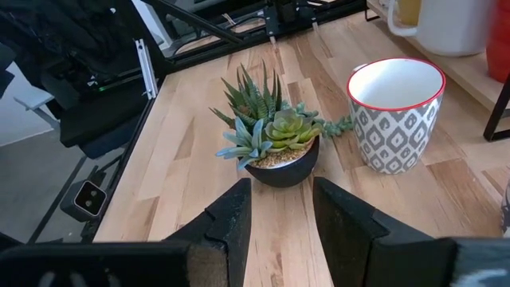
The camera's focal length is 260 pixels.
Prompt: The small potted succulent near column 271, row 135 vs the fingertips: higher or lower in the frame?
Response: higher

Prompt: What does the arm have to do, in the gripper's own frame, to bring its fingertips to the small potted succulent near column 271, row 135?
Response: right 0.2 cm, then down 3.6 cm, then forward 17.4 cm

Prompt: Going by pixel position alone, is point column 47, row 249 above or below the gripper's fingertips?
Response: below

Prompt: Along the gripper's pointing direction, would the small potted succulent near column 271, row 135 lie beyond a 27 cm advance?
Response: nope

